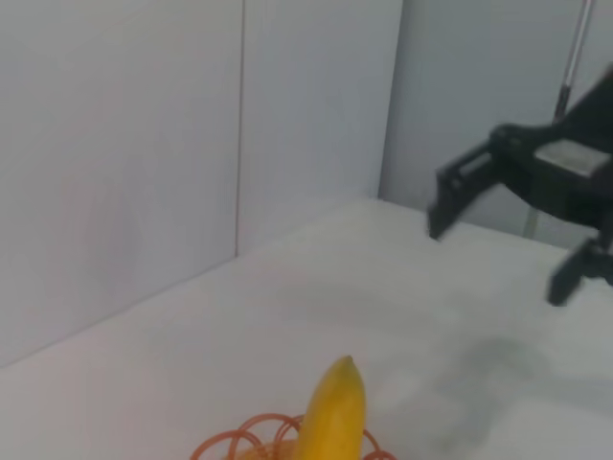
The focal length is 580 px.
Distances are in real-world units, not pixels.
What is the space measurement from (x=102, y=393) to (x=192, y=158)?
0.793 ft

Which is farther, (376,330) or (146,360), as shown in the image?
(376,330)

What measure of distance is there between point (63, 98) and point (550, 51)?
2.086ft

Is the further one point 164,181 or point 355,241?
point 355,241

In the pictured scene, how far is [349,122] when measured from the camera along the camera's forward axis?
83.6 centimetres

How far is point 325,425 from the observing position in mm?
336

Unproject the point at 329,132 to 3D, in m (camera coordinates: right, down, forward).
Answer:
(0.041, -0.137, 0.801)

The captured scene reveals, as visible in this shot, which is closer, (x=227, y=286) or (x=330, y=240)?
(x=227, y=286)

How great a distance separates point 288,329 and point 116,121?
0.800 feet

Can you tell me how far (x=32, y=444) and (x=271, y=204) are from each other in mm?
403

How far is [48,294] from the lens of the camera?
0.486 m

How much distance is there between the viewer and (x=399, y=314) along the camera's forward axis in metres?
0.600

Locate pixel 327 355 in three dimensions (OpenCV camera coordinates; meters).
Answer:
(0.024, 0.110, 0.523)

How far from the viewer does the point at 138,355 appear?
50.1 centimetres

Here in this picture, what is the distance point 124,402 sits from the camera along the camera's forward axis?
44.4 centimetres

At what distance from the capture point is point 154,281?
588mm

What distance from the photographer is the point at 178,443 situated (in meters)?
0.408

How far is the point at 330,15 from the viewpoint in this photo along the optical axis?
0.721m

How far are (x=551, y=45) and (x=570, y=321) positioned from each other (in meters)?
0.388

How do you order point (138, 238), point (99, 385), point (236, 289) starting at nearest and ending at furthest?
point (99, 385), point (138, 238), point (236, 289)

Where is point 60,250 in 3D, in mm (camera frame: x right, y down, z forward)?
(-197, 15, 484)

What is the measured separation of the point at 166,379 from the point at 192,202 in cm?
19.8

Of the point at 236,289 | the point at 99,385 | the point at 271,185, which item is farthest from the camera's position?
the point at 271,185
